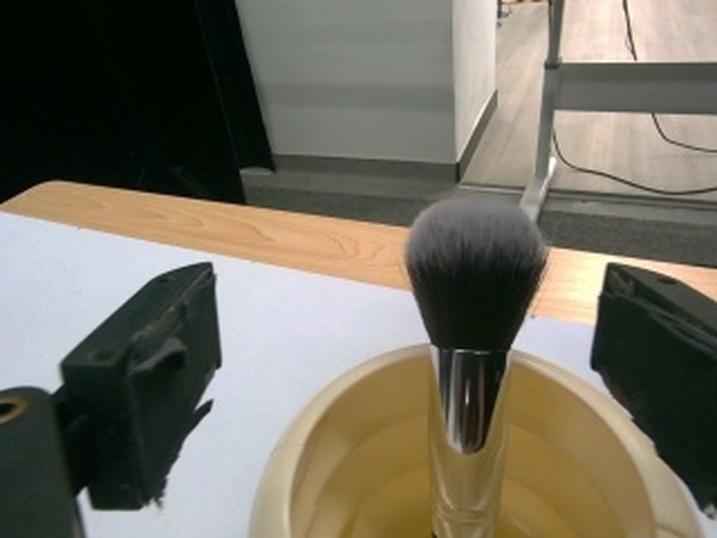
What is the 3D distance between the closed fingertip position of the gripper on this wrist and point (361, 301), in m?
0.20

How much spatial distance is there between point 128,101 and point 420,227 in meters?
1.51

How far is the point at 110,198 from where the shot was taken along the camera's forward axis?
0.55 m

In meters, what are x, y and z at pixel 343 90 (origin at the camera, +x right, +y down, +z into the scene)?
(-0.051, -0.632, 1.726)

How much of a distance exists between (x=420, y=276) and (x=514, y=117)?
226.8 cm

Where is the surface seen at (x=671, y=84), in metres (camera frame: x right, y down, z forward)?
(0.873, -0.517, 1.347)

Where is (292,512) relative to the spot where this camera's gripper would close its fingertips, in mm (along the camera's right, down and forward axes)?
(-26, 54, 8)

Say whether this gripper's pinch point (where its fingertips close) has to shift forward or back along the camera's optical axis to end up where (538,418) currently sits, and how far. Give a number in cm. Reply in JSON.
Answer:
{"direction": "forward", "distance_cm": 3.4}

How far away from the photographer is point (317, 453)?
0.14m

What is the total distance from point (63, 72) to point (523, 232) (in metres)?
1.43

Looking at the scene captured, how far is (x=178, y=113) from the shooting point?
1362 mm

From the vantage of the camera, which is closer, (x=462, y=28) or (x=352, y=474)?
(x=352, y=474)

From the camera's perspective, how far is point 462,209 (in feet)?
0.40

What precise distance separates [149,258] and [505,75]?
2.67 metres

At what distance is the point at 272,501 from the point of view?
4.70 inches

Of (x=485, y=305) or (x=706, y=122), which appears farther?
(x=706, y=122)

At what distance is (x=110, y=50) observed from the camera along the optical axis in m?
1.31

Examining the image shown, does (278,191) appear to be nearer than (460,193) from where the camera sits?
No

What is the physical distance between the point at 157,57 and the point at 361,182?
841 mm

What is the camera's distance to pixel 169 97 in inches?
52.76

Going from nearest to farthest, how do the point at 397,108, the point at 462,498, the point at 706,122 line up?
the point at 462,498, the point at 397,108, the point at 706,122

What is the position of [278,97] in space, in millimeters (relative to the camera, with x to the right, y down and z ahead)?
(-301, -650, 1844)

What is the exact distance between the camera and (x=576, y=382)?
0.13 metres

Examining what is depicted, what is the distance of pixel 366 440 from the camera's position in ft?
0.53

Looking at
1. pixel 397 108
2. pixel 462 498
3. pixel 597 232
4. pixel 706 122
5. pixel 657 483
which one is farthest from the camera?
pixel 706 122

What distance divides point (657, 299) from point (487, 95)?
2.19 metres

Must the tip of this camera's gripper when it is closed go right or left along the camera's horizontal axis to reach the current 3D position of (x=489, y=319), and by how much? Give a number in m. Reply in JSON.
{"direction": "right", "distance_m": 0.022}
